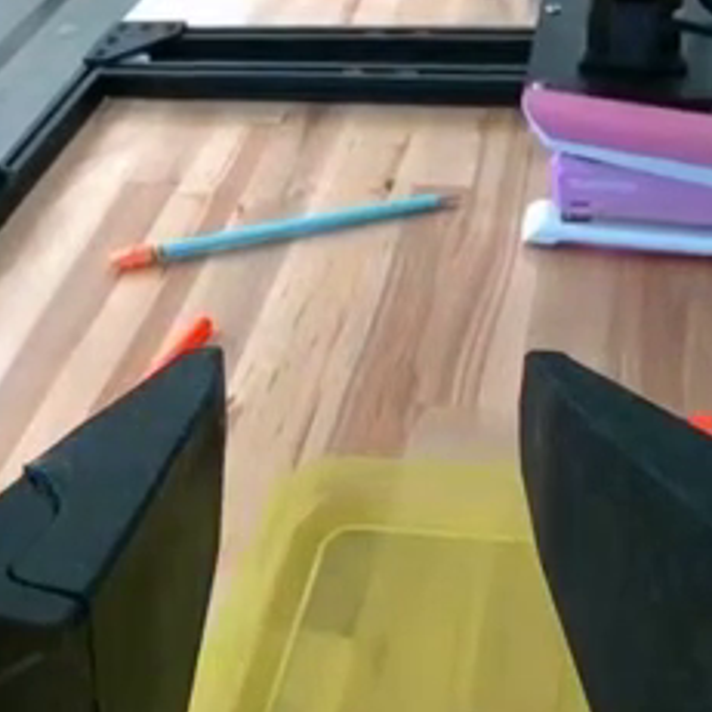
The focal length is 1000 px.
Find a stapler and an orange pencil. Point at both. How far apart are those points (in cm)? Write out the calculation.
Stapler: at (679, 183), depth: about 47.7 cm
Orange pencil: at (201, 328), depth: about 50.8 cm
Difference across the image: about 24.2 cm
Depth difference = 50.8 - 47.7 = 3.1 cm
Straight-line distance = sqrt(difference across the image^2 + depth difference^2) = sqrt(24.2^2 + 3.1^2) = 24.4 cm
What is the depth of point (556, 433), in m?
0.09
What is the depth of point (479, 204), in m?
0.56
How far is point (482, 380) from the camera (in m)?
0.46
